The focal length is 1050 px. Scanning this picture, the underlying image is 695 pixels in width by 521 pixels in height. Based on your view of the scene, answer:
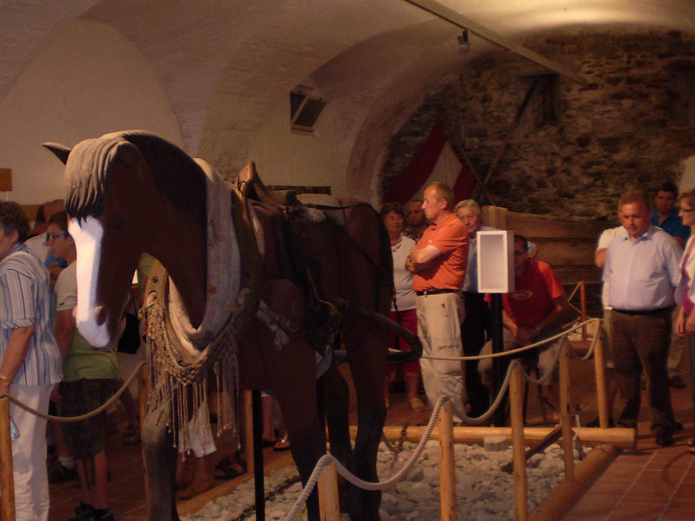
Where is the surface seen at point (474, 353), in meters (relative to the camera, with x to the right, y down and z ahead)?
(0.94, 0.69, 7.75)

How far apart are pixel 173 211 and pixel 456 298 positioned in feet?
11.8

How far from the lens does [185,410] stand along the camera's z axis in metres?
3.92

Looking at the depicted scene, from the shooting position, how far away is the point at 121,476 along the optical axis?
672 centimetres

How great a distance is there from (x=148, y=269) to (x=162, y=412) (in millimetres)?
2643

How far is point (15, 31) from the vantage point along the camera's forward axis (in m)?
7.53

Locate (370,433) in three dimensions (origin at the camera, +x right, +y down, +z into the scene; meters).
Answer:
(0.11, 0.82, 4.93)

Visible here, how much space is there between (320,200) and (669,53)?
516 cm

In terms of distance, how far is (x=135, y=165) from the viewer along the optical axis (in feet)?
11.4

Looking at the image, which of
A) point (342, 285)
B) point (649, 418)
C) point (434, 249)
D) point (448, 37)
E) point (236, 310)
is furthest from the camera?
point (448, 37)

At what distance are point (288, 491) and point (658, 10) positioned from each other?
839 cm

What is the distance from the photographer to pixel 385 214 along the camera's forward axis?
28.3 feet

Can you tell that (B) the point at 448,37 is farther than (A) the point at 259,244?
Yes

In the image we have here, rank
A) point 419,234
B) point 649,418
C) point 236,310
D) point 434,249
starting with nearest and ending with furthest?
point 236,310
point 434,249
point 649,418
point 419,234

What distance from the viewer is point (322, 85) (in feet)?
45.0

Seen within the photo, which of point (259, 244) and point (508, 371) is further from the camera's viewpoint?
point (508, 371)

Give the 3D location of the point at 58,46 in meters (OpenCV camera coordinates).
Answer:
(-2.47, -1.82, 9.03)

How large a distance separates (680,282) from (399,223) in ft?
8.11

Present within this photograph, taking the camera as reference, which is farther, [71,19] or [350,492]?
[71,19]

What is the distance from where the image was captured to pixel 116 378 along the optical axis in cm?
556

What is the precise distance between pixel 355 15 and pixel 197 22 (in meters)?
1.81

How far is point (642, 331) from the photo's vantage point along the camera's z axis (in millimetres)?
6917

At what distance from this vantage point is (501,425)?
7381mm
